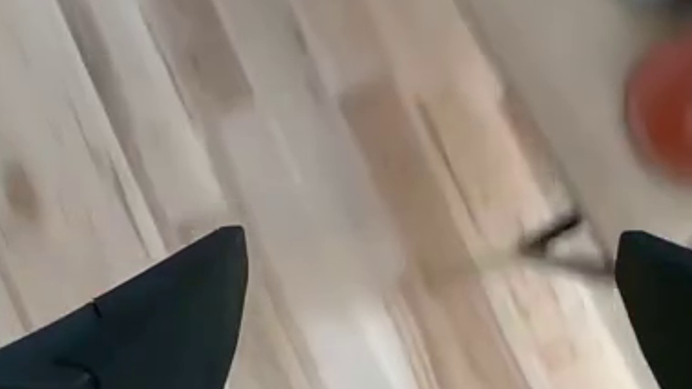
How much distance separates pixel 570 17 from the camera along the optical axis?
22.1 cm

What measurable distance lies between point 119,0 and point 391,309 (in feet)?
0.850

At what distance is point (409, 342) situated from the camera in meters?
0.365

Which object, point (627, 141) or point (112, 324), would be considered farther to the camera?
point (627, 141)

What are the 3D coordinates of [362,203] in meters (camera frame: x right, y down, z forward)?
(0.011, 0.005, 0.369)

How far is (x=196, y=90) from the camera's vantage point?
37.5cm

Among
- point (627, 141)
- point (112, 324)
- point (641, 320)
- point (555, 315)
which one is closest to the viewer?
point (112, 324)

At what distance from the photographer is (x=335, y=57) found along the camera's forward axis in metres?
0.373

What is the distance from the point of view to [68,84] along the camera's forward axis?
1.239 ft

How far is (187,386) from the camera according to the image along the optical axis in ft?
0.277

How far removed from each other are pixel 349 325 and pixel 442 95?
0.154m

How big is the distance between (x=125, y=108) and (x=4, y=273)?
12.1 cm

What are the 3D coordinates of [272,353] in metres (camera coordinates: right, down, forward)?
(-0.043, 0.095, 0.367)

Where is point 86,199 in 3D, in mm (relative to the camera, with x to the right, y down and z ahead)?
(-157, 3, 374)

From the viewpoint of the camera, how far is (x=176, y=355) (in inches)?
3.17

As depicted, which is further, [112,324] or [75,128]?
[75,128]

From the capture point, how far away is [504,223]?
0.366 m

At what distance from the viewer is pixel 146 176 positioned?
0.374m

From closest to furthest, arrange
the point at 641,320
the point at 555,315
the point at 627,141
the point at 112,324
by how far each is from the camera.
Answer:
the point at 112,324, the point at 641,320, the point at 627,141, the point at 555,315

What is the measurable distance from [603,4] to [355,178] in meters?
0.188

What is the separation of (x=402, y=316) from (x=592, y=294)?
11.9 cm

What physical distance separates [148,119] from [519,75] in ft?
0.799

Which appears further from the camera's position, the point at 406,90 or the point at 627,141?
the point at 406,90
